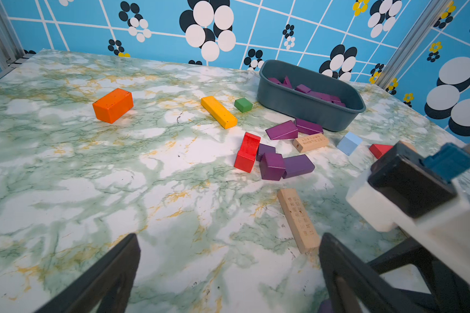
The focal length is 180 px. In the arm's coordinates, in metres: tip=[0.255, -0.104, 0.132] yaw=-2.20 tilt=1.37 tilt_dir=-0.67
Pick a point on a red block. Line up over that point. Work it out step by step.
Red block: at (378, 149)
Going straight down, the gripper lands at: (200, 305)
Error right in the image ≈ 0.346 m
Error up in the image ≈ 0.245 m
Image right, in the arm's axes = (cos(yaw), sin(yaw)) = (cos(-2.20), sin(-2.20)) = (-0.589, -0.808)
Image up, in the arm's axes = (-sin(yaw), cos(yaw)) = (0.808, -0.589)
Move = error right × image right + error up × image up = 0.346 × (-0.589, -0.808) + 0.245 × (0.808, -0.589) = (-0.006, -0.424) m
New position = tip + move = (0.255, -0.104) + (-0.006, -0.424) = (0.249, -0.528) m
Length of the move = √((-0.006)² + (-0.424)²) = 0.424 m
Already lined up (within 0.02 m)? 0.424 ≥ 0.02, so no
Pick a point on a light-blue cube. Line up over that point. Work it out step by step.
Light-blue cube: at (351, 141)
Going straight down, the gripper lands at: (200, 305)
Error right in the image ≈ 0.269 m
Error up in the image ≈ 0.238 m
Image right, in the arm's axes = (cos(yaw), sin(yaw)) = (cos(-2.20), sin(-2.20)) = (-0.589, -0.808)
Image up, in the arm's axes = (-sin(yaw), cos(yaw)) = (0.808, -0.589)
Move = error right × image right + error up × image up = 0.269 × (-0.589, -0.808) + 0.238 × (0.808, -0.589) = (0.034, -0.358) m
New position = tip + move = (0.255, -0.104) + (0.034, -0.358) = (0.289, -0.462) m
Length of the move = √(0.034² + (-0.358)²) = 0.360 m
Already lined up (within 0.02 m)? 0.360 ≥ 0.02, so no
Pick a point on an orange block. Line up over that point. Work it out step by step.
Orange block: at (111, 106)
Going straight down, the gripper lands at: (200, 305)
Error right in the image ≈ -0.173 m
Error up in the image ≈ 0.224 m
Image right, in the arm's axes = (cos(yaw), sin(yaw)) = (cos(-2.20), sin(-2.20)) = (-0.589, -0.808)
Image up, in the arm's axes = (-sin(yaw), cos(yaw)) = (0.808, -0.589)
Move = error right × image right + error up × image up = -0.173 × (-0.589, -0.808) + 0.224 × (0.808, -0.589) = (0.283, 0.008) m
New position = tip + move = (0.255, -0.104) + (0.283, 0.008) = (0.538, -0.096) m
Length of the move = √(0.283² + 0.008²) = 0.283 m
Already lined up (within 0.02 m)? 0.283 ≥ 0.02, so no
